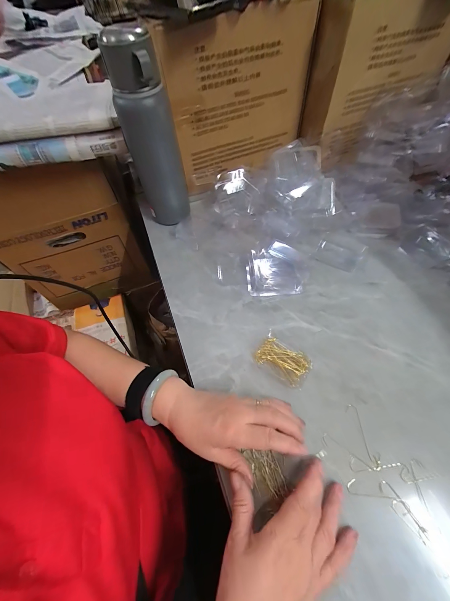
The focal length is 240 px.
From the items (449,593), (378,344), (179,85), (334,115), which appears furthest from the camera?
(334,115)

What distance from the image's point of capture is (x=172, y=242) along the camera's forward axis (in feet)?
1.612

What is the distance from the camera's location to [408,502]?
10.11 inches

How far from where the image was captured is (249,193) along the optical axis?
511 millimetres

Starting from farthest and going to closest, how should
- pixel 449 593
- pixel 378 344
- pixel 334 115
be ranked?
pixel 334 115 → pixel 378 344 → pixel 449 593

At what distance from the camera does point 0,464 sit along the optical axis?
165 millimetres

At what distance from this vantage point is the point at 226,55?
400mm

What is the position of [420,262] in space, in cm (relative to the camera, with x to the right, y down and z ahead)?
(34.5, -6.8, 43.0)

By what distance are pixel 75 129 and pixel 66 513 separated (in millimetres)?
495

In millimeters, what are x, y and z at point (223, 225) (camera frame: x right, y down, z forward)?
(-4, -154, 497)

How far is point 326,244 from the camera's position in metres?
0.459

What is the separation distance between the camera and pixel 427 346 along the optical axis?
34.8 centimetres

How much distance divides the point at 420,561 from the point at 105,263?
811mm

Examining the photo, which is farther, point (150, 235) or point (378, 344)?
point (150, 235)

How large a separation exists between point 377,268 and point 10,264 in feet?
2.753

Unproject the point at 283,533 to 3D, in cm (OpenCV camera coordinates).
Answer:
(5.1, 20.4, 21.3)

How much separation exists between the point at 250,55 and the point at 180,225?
0.999 ft

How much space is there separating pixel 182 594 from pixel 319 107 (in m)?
0.800

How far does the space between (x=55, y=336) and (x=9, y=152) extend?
0.329 meters

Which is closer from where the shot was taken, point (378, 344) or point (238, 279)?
point (378, 344)

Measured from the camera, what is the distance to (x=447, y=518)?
9.81 inches

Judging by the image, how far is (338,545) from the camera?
23.5 centimetres

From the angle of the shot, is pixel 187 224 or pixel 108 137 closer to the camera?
pixel 108 137
